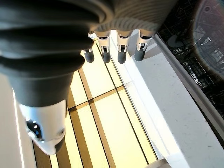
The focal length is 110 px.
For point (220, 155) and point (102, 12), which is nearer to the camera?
point (102, 12)

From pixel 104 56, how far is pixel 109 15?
10.4 cm

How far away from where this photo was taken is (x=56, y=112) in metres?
0.07

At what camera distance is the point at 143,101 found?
0.473 ft

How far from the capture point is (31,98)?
6.3 centimetres

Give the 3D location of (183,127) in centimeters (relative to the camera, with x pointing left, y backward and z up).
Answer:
(-6.9, -10.0, -3.4)

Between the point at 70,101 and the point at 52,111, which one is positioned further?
the point at 70,101

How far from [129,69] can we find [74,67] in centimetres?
10.0

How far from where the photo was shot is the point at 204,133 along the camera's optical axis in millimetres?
103

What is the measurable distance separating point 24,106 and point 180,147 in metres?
0.13

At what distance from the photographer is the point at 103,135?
2.765 ft

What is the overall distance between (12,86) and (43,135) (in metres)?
0.04

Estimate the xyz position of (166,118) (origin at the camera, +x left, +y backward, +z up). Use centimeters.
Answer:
(-5.5, -10.3, -2.7)

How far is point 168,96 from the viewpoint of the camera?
0.352 feet

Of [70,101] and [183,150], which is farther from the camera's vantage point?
[70,101]

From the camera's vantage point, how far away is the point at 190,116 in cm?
10.3

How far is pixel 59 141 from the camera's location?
0.289ft

